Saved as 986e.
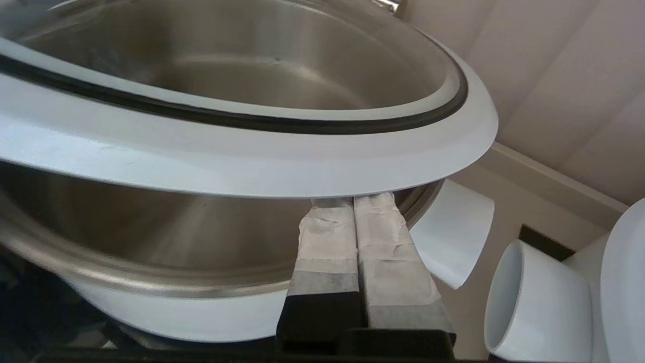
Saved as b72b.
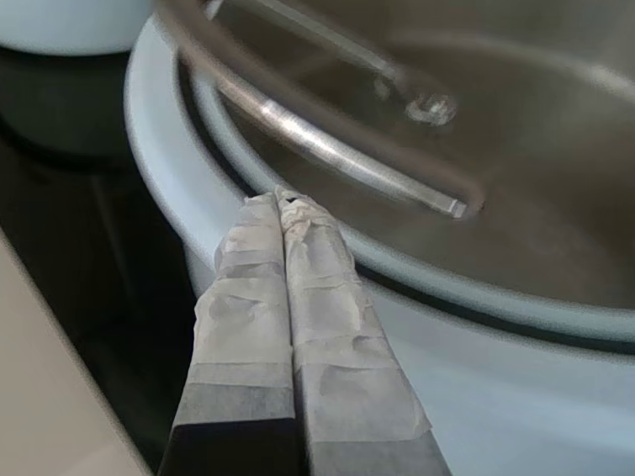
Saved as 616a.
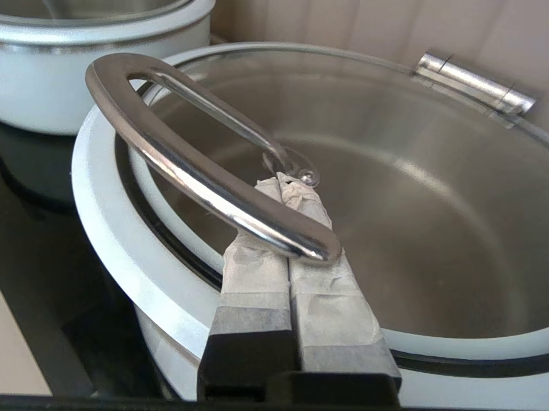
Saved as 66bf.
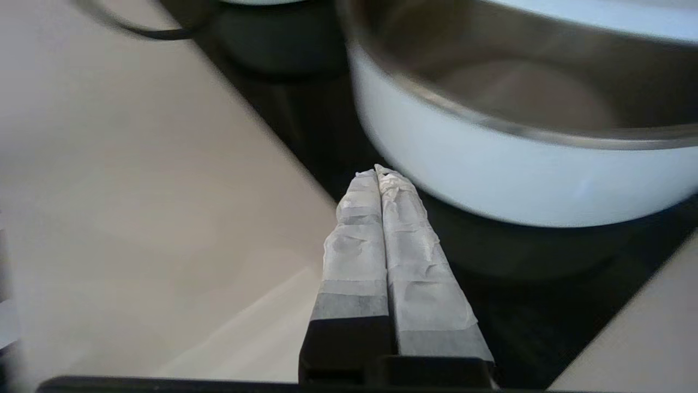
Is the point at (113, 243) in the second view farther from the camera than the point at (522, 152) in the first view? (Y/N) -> N.
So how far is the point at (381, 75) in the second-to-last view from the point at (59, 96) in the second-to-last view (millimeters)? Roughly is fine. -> 334
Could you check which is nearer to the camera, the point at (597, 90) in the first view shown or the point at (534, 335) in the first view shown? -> point at (534, 335) in the first view shown
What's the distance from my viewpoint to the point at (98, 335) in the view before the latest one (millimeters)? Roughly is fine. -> 250
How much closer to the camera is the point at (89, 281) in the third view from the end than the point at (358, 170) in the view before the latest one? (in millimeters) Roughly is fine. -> 88
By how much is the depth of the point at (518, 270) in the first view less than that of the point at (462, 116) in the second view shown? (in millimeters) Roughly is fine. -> 160
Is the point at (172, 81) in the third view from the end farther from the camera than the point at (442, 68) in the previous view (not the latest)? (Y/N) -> N.
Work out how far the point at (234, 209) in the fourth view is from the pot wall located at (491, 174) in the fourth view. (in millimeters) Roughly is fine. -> 211
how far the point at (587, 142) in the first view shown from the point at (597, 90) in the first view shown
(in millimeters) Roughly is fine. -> 61
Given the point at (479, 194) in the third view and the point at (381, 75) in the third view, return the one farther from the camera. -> point at (381, 75) in the third view
